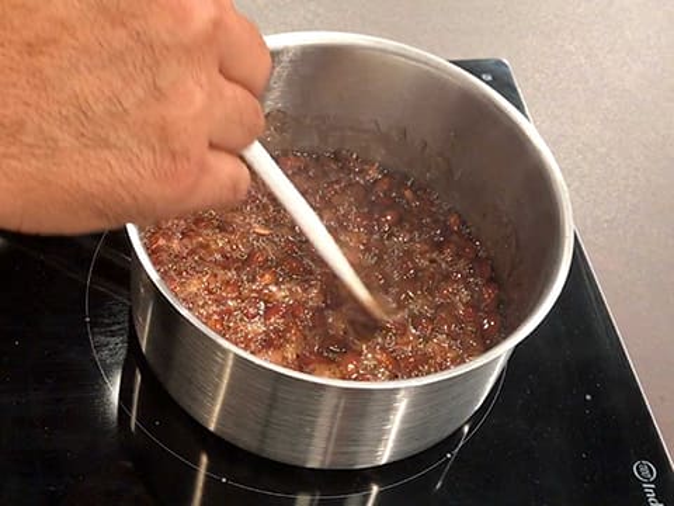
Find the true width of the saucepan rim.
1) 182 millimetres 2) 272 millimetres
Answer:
1
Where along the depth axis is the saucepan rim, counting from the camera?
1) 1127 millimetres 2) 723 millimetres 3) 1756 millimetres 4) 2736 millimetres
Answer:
2
